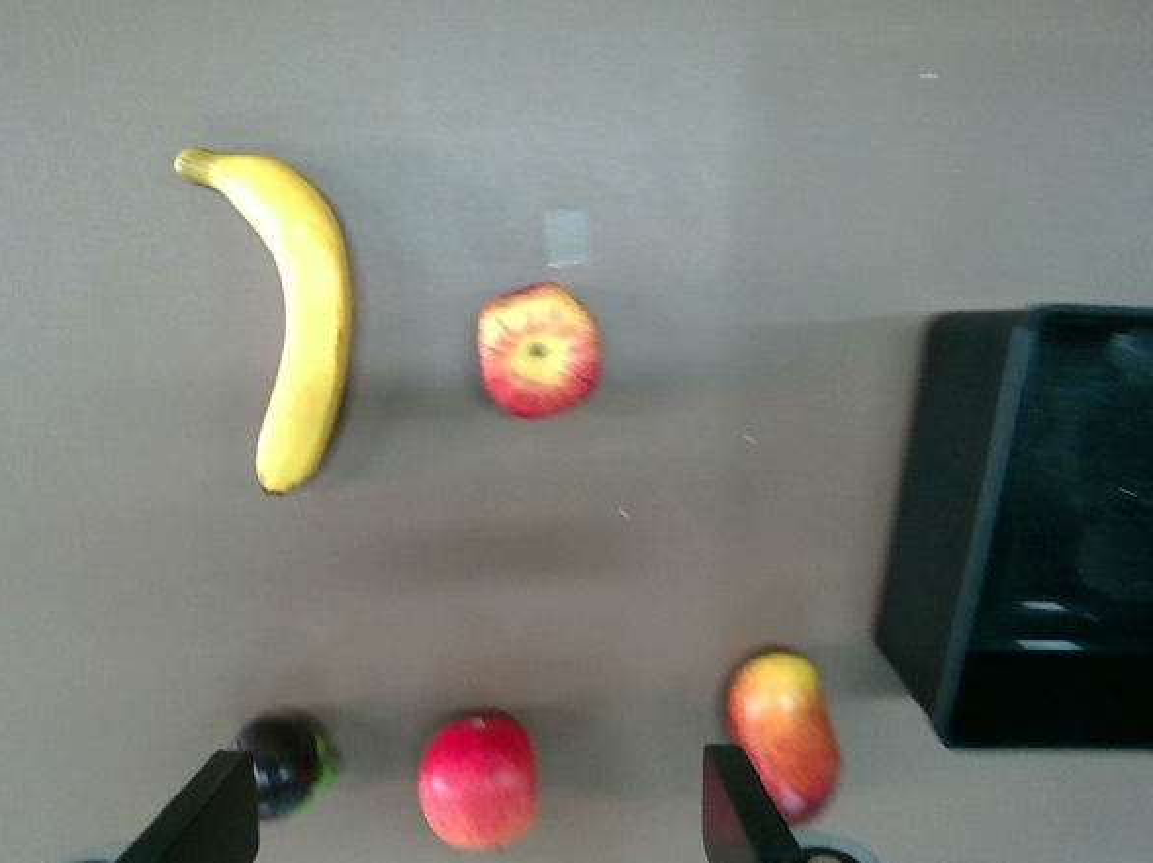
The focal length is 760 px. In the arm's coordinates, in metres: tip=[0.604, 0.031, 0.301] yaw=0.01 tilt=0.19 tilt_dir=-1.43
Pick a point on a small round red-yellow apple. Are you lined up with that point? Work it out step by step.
Small round red-yellow apple: at (776, 705)
Going straight down, the gripper lands at: (502, 443)
Offset right in the picture ~ 0.164 m
Offset up in the picture ~ -0.159 m
Picture right, in the arm's axes = (cos(yaw), sin(yaw)) = (cos(0.01), sin(0.01)) = (1.000, 0.010)
Picture up, in the arm's axes = (-sin(yaw), cos(yaw)) = (-0.010, 1.000)
Move = offset right * picture right + offset up * picture up = 0.164 * (1.000, 0.010) + (-0.159) * (-0.010, 1.000) = (0.166, -0.157) m
Goal = tip + move = (0.604, 0.031) + (0.166, -0.157) = (0.770, -0.126) m
Distance to move = sqrt(0.166**2 + (-0.157)**2) = 0.228 m
Lined up (within 0.02 m)? 0.228 >= 0.02, so no
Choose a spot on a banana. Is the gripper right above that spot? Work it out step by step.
Banana: at (276, 200)
Going straight down, the gripper lands at: (502, 443)
Offset right in the picture ~ -0.113 m
Offset up in the picture ~ 0.139 m
Picture right, in the arm's axes = (cos(yaw), sin(yaw)) = (cos(0.01), sin(0.01)) = (1.000, 0.010)
Picture up, in the arm's axes = (-sin(yaw), cos(yaw)) = (-0.010, 1.000)
Move = offset right * picture right + offset up * picture up = -0.113 * (1.000, 0.010) + 0.139 * (-0.010, 1.000) = (-0.114, 0.138) m
Goal = tip + move = (0.604, 0.031) + (-0.114, 0.138) = (0.490, 0.169) m
Distance to move = sqrt((-0.114)**2 + 0.138**2) = 0.179 m
Lined up (within 0.02 m)? 0.179 >= 0.02, so no
